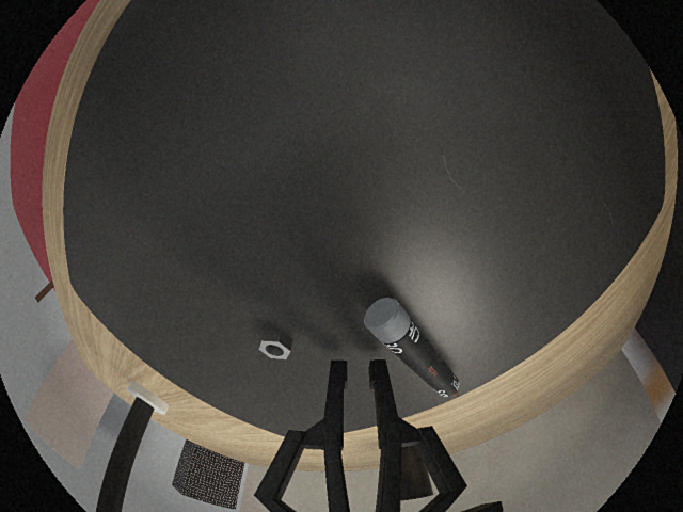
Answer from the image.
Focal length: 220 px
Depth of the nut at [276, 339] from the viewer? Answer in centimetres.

approximately 10.6 cm

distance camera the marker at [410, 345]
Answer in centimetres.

approximately 9.1 cm

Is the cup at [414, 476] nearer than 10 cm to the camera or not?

no

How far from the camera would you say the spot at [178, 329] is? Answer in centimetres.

approximately 12.2 cm

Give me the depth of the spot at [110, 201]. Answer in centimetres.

approximately 7.5 cm

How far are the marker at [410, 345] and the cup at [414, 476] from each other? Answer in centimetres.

approximately 33.6 cm

